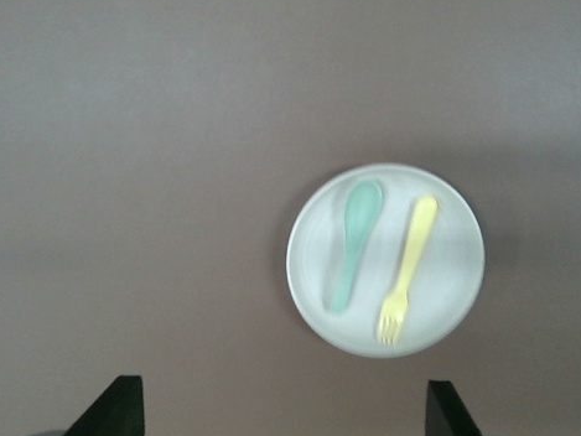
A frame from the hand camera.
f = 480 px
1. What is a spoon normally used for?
It is used for scooping up and eating food, or for stirring.
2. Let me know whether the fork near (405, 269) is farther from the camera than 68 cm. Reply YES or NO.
NO
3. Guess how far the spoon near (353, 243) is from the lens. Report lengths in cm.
48.8 cm
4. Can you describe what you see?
I see a round white plate on a plain grey-brown surface, with a pale green spoon and a yellow fork lying on it, and the dark tips of my gripper at the bottom edge.
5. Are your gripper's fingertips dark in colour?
Yes, the gripper tips at the bottom of the view are dark.
